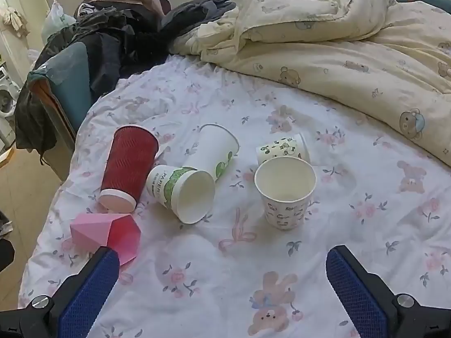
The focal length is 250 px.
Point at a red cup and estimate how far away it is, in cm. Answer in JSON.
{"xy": [135, 147], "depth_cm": 39.0}
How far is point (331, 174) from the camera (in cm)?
35.0
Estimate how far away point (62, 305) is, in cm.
6.4
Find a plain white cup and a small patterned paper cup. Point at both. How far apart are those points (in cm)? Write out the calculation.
Plain white cup: at (285, 180), depth ≈ 28.8 cm
Small patterned paper cup: at (292, 145), depth ≈ 33.5 cm
Difference across the image ≈ 5.2 cm
Depth difference = 33.5 − 28.8 = 4.7 cm
Straight-line distance = √(difference across the image² + depth difference²) = √(5.2² + 4.7²) = 7.0 cm
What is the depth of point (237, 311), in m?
0.246
